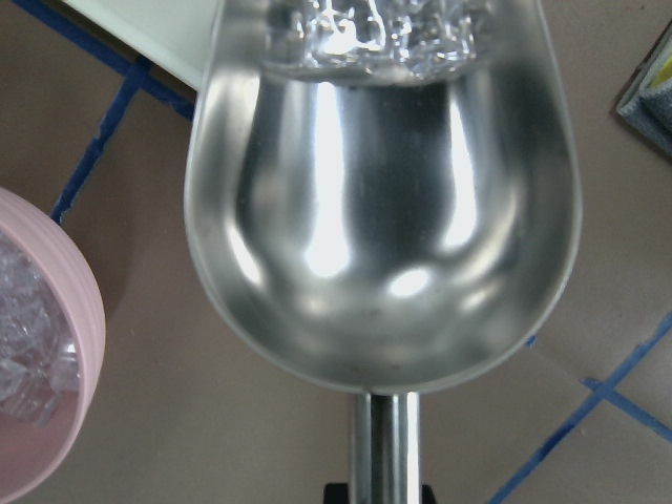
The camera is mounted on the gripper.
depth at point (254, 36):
151 mm
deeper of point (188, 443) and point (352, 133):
Point (188, 443)
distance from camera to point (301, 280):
125 mm
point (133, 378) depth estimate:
358 mm
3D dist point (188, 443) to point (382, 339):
311 mm
